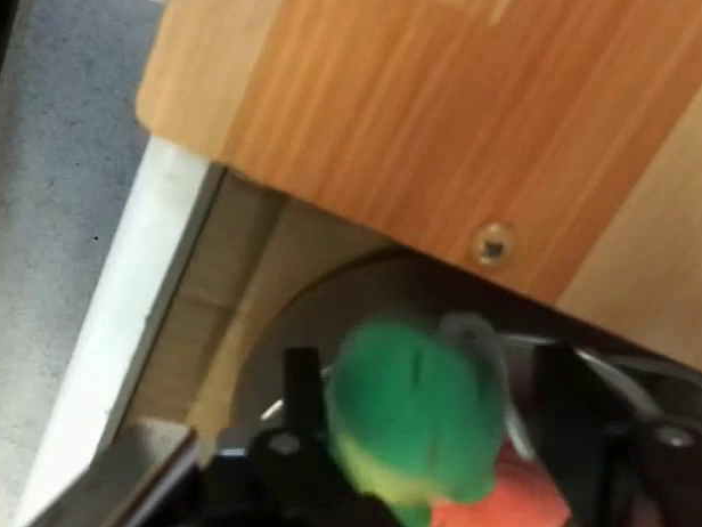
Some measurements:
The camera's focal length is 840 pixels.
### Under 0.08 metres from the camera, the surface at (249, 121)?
No

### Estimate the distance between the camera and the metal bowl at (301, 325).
That's 0.23 metres.

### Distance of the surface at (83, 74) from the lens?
I'd say 0.78 metres.

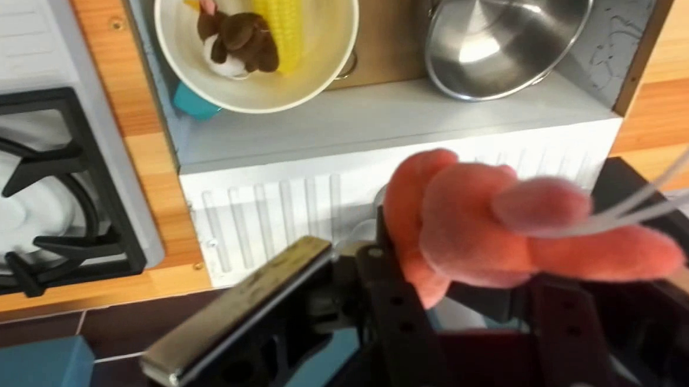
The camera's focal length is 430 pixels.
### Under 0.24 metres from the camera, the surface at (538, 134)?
No

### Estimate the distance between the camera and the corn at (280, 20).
That's 0.29 metres.

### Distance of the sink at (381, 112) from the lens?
I'd say 0.34 metres.

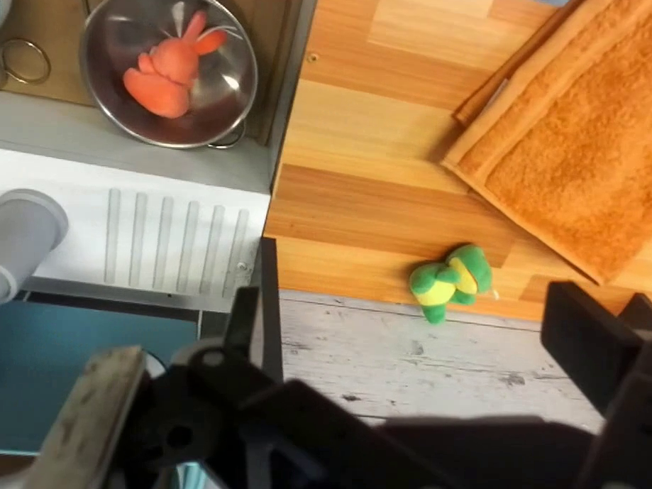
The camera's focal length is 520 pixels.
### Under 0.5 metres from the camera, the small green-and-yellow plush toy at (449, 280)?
Yes

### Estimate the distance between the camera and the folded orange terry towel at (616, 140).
That's 0.35 metres.

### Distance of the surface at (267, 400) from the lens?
I'd say 0.09 metres.

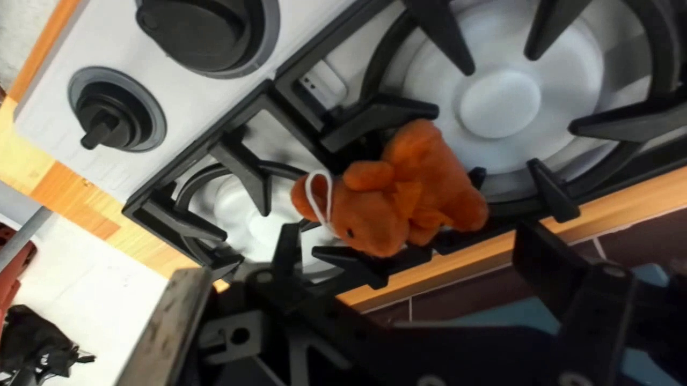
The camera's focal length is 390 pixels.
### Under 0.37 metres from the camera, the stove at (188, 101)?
Yes

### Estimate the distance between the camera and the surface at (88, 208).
That's 0.28 metres.

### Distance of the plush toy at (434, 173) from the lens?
I'd say 0.15 metres.

